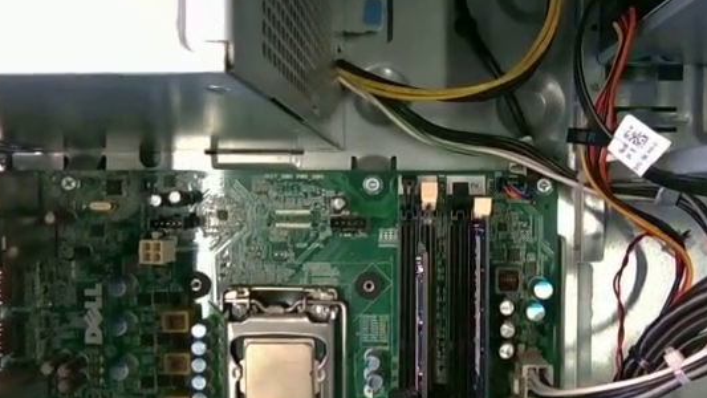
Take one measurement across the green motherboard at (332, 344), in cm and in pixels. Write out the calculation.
Real size: about 23.2 cm
Edge pixels: (21, 344), (556, 344)
Size in pixels = 556 - 21 = 535 px
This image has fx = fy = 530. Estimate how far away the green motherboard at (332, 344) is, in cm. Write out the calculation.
Depth = focal length * real size / size in pixels = 530 * 23.2 / 535 = 23.0 cm
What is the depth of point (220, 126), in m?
0.156
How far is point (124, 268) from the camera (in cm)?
22.7
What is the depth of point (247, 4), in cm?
9.3
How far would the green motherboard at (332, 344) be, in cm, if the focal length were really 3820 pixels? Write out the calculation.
Depth = focal length * real size / size in pixels = 3820 * 23.2 / 535 = 165.7 cm
